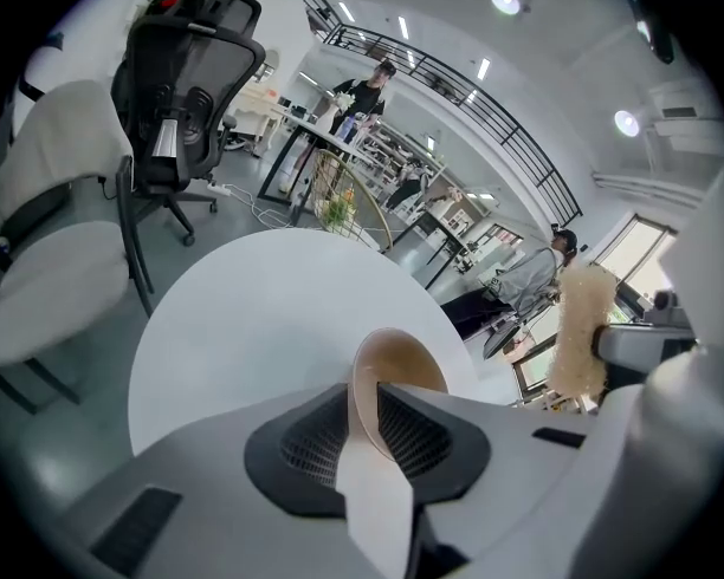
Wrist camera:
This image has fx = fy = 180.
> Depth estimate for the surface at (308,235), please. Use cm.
26.0 cm
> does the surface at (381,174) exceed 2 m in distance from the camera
Yes
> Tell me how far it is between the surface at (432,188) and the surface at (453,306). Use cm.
355.1 cm
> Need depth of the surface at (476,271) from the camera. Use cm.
398.6 cm
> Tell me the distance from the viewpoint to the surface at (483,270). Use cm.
387.5 cm
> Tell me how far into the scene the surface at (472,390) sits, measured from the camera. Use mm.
296 mm
